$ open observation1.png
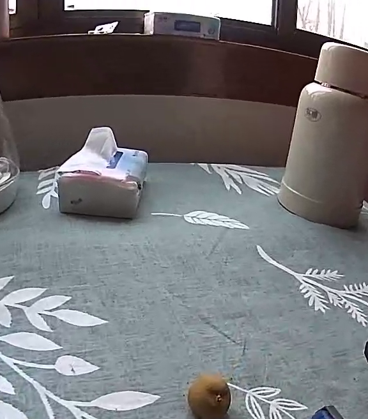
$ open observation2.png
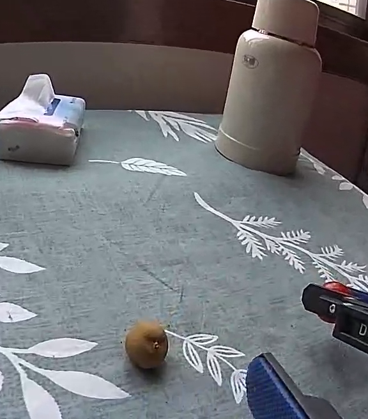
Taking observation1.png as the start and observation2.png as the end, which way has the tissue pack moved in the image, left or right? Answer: Left.
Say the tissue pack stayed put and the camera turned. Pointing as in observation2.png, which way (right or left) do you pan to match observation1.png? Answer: Left.
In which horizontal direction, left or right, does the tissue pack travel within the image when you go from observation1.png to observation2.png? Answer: Left.
